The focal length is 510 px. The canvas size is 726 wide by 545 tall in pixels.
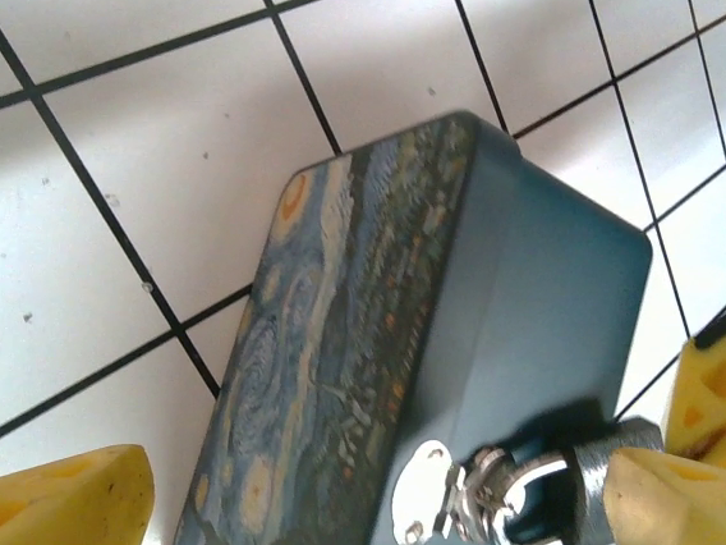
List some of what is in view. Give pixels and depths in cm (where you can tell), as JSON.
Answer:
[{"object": "padlock", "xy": [598, 471]}, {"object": "shackle", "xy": [528, 504], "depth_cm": 12.2}]

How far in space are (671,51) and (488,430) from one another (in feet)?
1.14

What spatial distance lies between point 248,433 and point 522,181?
4.76 inches

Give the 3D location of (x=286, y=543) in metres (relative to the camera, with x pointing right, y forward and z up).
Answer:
(-0.020, 0.129, -0.070)

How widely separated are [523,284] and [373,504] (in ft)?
0.20

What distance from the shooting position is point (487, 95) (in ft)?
0.90

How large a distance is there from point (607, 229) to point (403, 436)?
0.08 metres

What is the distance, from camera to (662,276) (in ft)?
1.15

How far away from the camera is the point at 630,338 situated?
0.470ft

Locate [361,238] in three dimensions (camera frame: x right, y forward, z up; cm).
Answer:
(0.0, 14.7, 1.0)

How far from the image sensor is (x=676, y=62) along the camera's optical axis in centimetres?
34.9

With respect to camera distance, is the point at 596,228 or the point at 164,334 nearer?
the point at 596,228

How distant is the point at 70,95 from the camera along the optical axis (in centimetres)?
18.7

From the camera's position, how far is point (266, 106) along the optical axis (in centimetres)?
22.0

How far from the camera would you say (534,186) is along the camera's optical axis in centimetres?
12.3

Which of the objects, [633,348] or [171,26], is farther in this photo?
[633,348]

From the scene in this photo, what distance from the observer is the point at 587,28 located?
1.009ft

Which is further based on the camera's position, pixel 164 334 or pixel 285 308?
pixel 164 334
